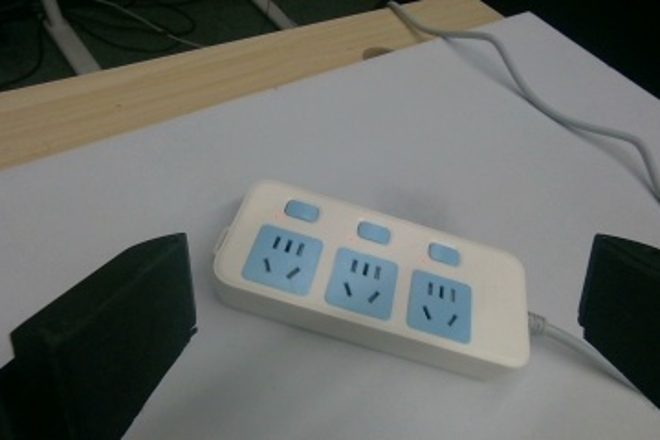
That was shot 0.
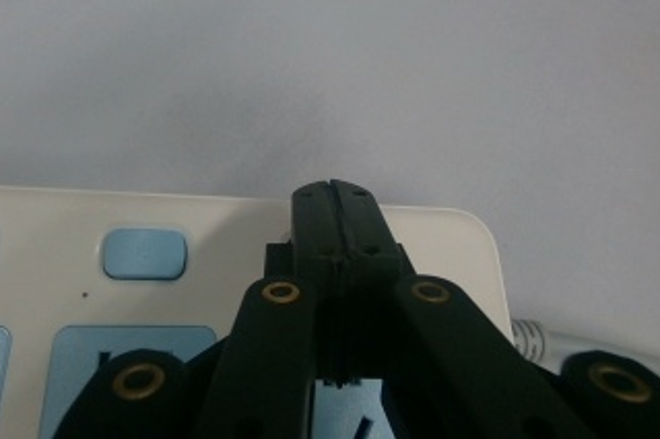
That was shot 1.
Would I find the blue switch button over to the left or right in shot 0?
right
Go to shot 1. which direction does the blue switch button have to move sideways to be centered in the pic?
right
